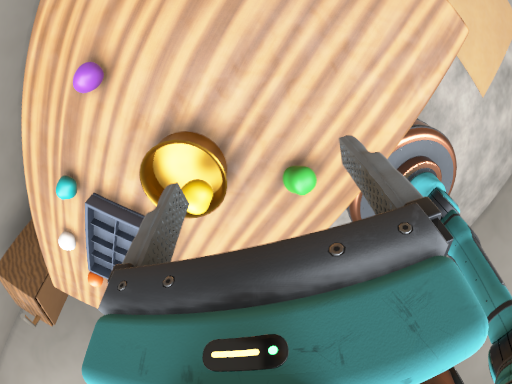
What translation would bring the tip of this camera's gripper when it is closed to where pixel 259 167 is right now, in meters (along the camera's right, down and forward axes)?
(0.004, -0.026, 0.221)

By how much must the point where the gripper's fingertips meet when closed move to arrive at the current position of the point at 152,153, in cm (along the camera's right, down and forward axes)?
(-15.1, -4.2, 15.8)

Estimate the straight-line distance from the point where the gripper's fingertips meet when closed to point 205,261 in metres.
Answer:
0.092

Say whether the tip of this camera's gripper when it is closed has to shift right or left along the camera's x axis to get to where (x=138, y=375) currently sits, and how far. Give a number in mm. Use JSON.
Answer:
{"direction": "left", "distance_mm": 31}

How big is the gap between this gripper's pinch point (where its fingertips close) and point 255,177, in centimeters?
23.2

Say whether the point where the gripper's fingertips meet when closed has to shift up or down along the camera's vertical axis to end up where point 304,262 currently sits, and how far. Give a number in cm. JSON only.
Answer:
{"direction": "down", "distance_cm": 3.1}

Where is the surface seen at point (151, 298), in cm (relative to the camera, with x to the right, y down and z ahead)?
(-3.2, 3.2, 6.1)

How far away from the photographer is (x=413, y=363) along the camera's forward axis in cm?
2.8

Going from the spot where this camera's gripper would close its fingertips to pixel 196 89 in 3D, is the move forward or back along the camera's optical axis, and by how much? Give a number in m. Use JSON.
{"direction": "forward", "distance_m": 0.148}

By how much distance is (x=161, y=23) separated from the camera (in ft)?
0.790

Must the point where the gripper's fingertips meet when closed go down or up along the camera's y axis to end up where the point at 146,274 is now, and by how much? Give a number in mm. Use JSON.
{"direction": "down", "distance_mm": 41}

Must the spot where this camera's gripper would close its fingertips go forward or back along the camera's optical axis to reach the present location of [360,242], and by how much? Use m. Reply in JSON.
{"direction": "back", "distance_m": 0.095}

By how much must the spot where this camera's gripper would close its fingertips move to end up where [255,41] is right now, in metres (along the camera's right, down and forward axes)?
(-0.003, -0.186, 0.112)

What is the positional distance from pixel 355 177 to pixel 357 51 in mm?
254

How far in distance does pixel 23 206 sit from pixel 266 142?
2073mm

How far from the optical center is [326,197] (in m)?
0.410

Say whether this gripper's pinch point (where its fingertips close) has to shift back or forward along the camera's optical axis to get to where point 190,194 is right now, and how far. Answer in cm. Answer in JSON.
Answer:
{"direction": "forward", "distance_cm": 14.7}

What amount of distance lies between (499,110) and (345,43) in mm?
1917

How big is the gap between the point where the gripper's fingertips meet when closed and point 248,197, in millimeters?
256

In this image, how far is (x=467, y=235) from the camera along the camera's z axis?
1.465 ft
